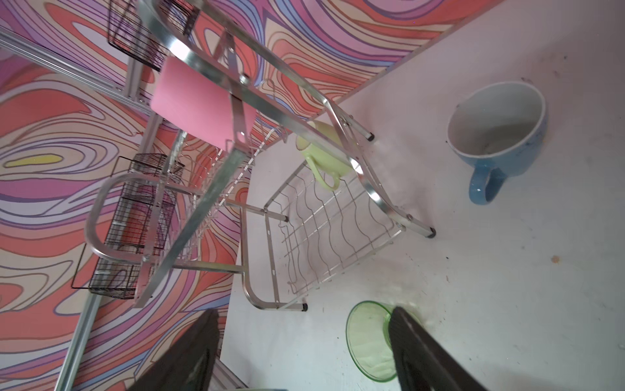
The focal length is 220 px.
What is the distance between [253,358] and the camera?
0.590 meters

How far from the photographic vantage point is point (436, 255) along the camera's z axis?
0.328 m

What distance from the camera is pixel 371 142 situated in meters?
0.481

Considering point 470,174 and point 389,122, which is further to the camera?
point 389,122

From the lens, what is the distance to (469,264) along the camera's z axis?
0.296 metres

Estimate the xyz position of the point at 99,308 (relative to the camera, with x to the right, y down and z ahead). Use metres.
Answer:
(-0.555, 0.295, 0.603)

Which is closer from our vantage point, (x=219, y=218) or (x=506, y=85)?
(x=506, y=85)

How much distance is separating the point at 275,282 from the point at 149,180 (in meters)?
0.320

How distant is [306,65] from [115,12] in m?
0.445

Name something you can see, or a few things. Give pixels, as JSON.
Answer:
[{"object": "pale-green mug", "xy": [321, 156]}]

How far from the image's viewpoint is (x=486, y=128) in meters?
0.286

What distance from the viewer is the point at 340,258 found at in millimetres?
456

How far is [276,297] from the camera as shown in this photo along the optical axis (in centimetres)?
45.7

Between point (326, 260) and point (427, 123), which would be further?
point (326, 260)

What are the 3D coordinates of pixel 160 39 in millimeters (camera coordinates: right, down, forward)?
(-101, -106, 159)

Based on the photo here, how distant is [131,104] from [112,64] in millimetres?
124

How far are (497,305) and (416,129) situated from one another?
28.0 centimetres

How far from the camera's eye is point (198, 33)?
52.0 centimetres
